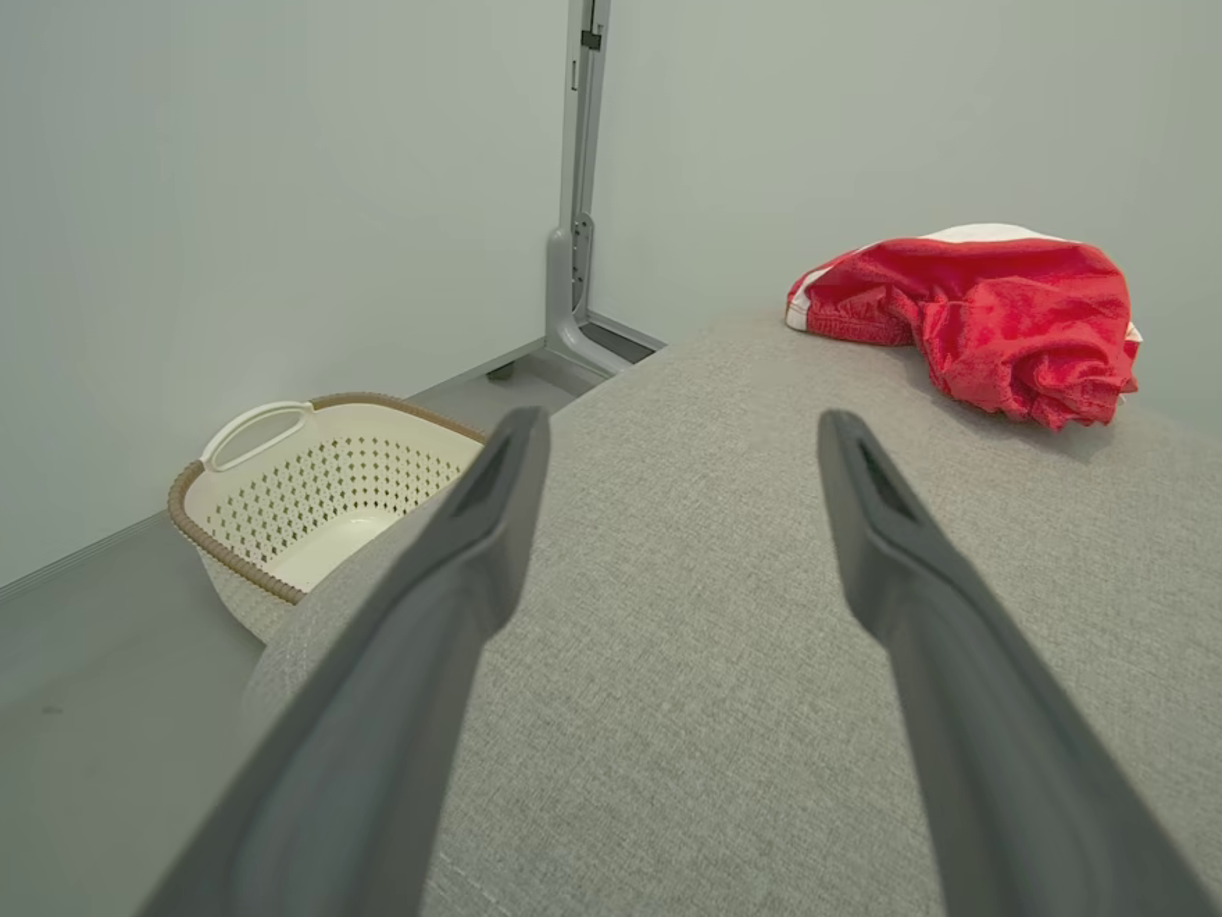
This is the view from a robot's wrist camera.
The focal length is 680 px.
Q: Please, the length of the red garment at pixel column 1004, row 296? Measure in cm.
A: About 20.0 centimeters.
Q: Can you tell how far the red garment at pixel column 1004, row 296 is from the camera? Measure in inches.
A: About 16.7 inches.
